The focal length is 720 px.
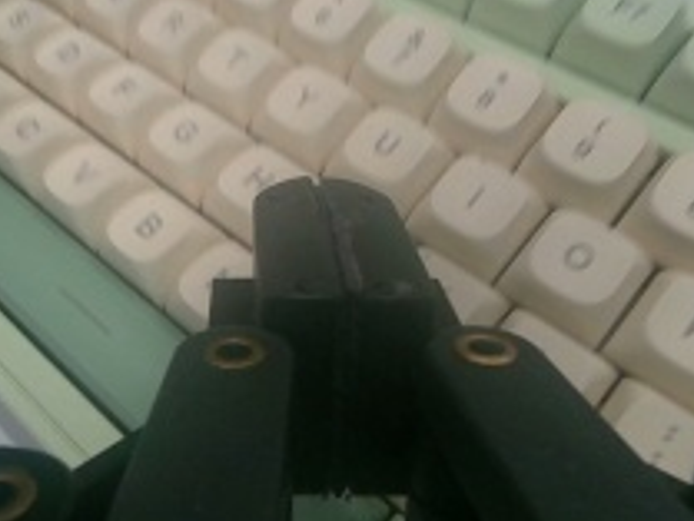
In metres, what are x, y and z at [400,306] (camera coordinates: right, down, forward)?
(0.005, 0.005, 0.078)

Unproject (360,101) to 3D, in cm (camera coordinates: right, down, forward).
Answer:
(0.2, -2.9, 13.1)

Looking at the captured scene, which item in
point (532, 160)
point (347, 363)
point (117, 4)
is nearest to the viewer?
point (347, 363)

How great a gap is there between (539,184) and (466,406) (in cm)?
6.4

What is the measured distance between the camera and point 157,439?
0.196 feet

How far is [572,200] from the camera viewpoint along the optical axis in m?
0.119

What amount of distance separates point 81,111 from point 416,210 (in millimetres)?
71

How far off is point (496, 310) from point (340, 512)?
0.124ft

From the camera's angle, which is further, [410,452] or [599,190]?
[599,190]

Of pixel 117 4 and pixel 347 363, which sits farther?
pixel 117 4

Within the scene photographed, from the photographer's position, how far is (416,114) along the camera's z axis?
132 mm

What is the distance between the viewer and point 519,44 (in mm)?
138

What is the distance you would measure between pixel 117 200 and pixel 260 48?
41 mm

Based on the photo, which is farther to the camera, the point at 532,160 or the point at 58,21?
the point at 58,21

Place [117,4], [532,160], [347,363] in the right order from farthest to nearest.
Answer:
[117,4], [532,160], [347,363]

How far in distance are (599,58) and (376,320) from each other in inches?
3.08

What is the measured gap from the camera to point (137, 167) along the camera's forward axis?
136 mm

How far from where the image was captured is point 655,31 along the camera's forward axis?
0.125m

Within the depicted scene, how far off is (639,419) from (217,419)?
63mm

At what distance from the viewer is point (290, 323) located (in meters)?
0.078

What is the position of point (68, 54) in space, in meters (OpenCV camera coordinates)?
(-0.058, -0.043, 0.143)

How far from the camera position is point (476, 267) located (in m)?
0.117

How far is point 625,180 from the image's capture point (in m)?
0.116
